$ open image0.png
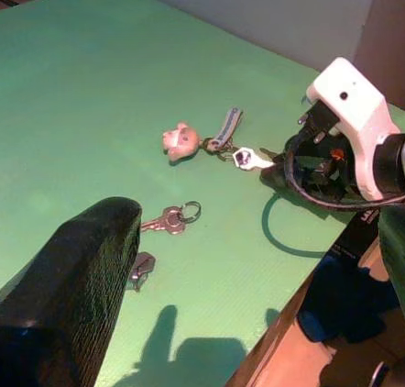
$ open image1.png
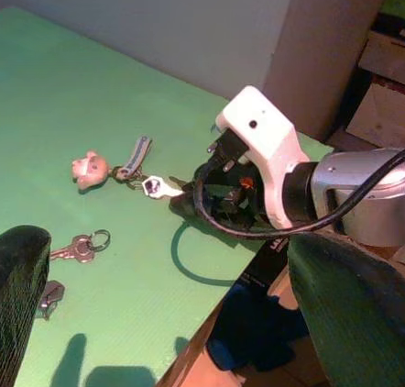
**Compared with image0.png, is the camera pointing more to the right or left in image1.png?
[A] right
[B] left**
[A] right

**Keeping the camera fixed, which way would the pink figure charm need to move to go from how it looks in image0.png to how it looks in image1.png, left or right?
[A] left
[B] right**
[A] left

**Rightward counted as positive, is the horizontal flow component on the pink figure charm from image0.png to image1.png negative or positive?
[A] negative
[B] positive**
[A] negative

